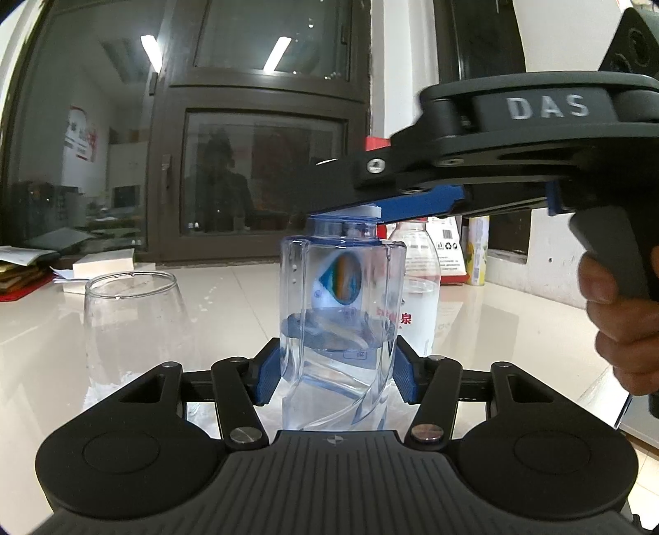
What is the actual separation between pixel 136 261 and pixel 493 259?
3.286 ft

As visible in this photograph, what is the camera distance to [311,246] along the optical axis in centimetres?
11.2

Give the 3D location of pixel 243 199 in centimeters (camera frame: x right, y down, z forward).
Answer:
(-29.5, -22.3, 91.2)

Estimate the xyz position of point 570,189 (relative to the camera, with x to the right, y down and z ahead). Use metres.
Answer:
(0.085, -0.030, 0.087)

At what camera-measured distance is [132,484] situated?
3.7 centimetres

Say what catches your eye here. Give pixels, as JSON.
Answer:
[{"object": "clear water bottle", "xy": [341, 309]}, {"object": "empty glass", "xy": [132, 321]}]

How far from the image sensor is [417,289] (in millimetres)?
268

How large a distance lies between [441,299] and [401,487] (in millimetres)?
583

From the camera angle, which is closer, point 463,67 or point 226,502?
point 226,502

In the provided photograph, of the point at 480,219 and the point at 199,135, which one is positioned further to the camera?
the point at 199,135

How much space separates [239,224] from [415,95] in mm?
759

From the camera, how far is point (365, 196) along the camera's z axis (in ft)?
0.351

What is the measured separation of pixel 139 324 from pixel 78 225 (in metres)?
0.913

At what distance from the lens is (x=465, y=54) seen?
79.6 cm

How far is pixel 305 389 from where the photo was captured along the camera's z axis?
12.5 centimetres

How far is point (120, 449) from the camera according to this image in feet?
0.148

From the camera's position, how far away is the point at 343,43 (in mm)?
912

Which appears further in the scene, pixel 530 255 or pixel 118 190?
pixel 118 190
